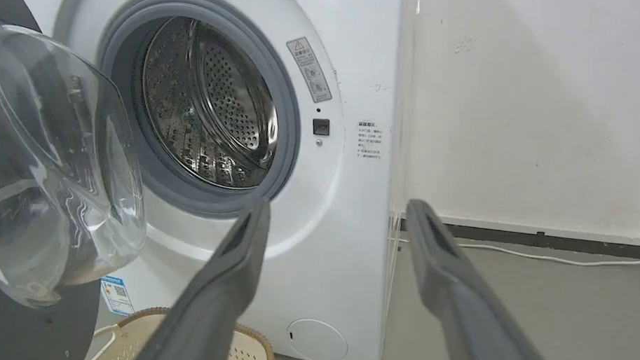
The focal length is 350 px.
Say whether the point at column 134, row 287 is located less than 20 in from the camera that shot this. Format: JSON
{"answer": false}
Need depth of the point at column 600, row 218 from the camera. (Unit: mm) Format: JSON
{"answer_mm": 888}
